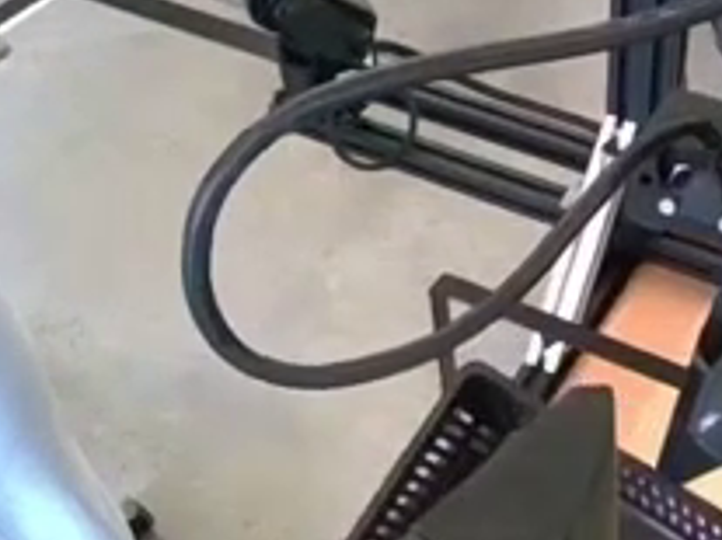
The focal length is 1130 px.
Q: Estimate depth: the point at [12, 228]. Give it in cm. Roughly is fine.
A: 199 cm
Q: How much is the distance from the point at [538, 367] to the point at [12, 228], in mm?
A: 1497 mm
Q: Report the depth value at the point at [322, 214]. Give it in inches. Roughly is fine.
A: 76 in
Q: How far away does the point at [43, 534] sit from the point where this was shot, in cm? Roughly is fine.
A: 107 cm
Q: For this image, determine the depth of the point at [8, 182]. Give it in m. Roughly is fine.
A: 2.07 m
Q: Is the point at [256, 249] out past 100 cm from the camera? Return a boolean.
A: true
